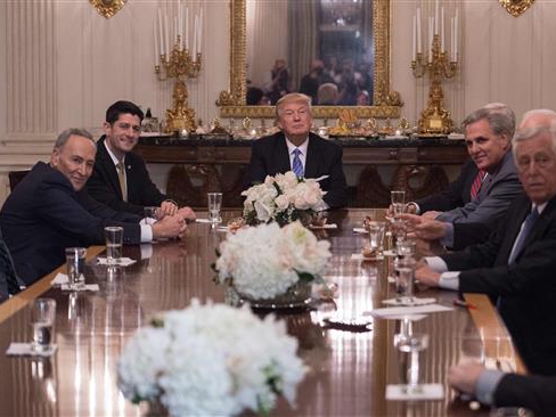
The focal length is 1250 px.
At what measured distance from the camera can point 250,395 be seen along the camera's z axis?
2.38 m

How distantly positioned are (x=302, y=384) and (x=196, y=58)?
8213 mm

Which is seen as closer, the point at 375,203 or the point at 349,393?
the point at 349,393

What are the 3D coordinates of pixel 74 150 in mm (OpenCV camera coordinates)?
(-980, -277, 6060)

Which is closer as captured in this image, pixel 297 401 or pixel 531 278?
pixel 297 401

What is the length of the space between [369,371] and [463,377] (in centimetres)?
34

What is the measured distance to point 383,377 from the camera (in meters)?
3.10

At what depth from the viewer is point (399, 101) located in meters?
11.1

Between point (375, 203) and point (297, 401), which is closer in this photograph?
point (297, 401)

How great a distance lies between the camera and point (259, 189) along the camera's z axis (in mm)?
6045

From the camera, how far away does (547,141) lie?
4449 millimetres

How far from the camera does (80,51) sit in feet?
36.6

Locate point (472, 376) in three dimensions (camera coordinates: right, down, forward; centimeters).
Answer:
(45, 39, 288)

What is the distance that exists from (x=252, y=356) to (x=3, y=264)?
3315mm

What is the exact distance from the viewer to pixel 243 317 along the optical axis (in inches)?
97.7

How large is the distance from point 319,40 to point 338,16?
0.90 ft

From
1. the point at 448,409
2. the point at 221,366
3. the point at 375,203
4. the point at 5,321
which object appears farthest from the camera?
the point at 375,203

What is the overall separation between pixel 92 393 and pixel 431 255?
2708 mm

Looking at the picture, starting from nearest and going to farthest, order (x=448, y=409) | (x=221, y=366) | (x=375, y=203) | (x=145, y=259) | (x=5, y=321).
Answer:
(x=221, y=366), (x=448, y=409), (x=5, y=321), (x=145, y=259), (x=375, y=203)

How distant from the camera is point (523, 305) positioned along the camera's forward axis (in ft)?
14.5

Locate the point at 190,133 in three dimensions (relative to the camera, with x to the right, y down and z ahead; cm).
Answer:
(-73, -62, 1049)

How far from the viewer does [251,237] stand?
3.84 metres

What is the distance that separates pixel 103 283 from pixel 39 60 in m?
6.79
